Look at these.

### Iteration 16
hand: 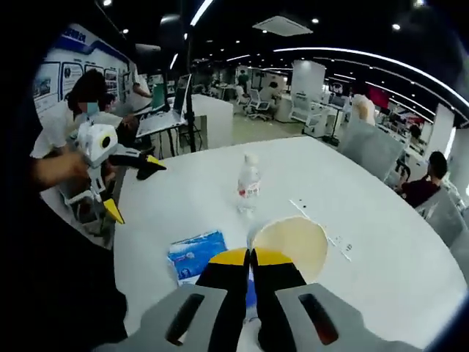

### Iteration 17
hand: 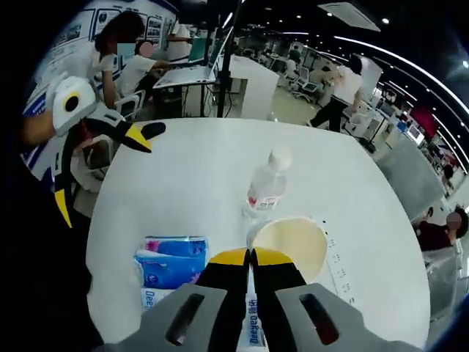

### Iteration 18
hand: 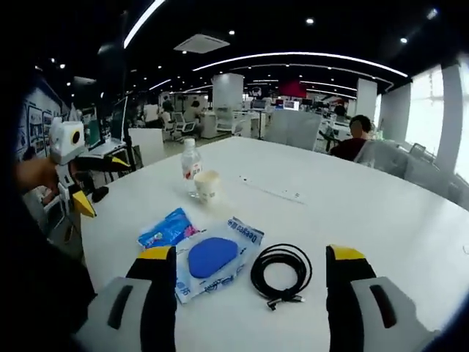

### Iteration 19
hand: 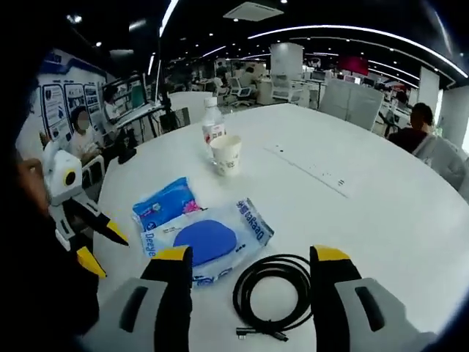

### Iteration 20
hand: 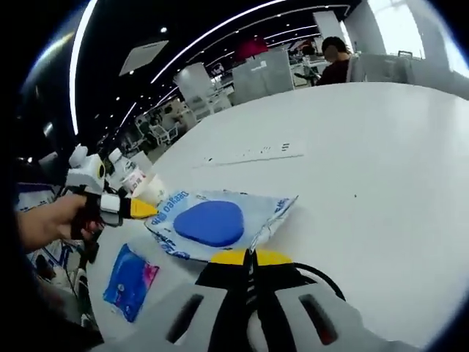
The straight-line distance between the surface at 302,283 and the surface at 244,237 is 10cm.
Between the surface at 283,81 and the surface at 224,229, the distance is 103cm.
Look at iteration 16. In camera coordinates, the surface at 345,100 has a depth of 298cm.
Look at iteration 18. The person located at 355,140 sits 127cm from the camera.
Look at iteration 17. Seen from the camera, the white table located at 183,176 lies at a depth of 38cm.
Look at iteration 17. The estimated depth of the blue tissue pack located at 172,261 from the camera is 21cm.
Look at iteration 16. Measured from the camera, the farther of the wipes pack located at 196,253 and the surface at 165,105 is the surface at 165,105.
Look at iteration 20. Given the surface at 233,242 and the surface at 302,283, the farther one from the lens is the surface at 233,242.
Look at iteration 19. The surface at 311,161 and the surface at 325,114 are 62cm apart.
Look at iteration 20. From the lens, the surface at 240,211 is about 19cm away.
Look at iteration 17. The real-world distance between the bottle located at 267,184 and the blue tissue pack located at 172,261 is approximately 20cm.
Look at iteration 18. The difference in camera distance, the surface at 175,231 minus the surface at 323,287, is 10cm.
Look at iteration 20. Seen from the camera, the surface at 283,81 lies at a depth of 87cm.
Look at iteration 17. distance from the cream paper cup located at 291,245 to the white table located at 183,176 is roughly 34cm
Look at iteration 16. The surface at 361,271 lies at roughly 28cm from the camera.
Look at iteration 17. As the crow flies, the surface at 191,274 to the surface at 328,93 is 414cm.
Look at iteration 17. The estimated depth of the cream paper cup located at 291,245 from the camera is 12cm.
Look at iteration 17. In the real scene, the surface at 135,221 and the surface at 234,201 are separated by 24cm, point to point.
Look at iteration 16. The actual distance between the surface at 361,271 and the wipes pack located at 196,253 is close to 44cm.
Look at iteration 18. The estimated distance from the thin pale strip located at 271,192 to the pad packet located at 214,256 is 30cm.
